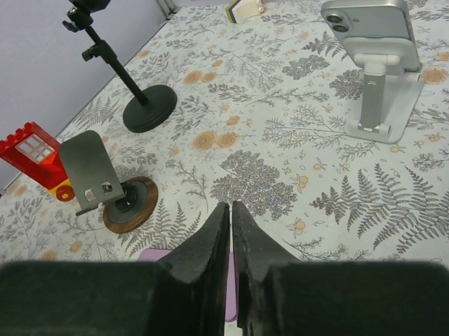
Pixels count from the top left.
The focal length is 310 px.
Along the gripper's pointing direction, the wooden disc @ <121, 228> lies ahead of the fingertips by 13.9 centimeters.
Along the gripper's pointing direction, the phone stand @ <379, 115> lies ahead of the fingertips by 18.8 centimeters.
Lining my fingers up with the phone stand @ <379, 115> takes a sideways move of 16.5 centimeters to the right.
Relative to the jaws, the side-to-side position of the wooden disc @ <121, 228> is 15.6 centimeters to the left.
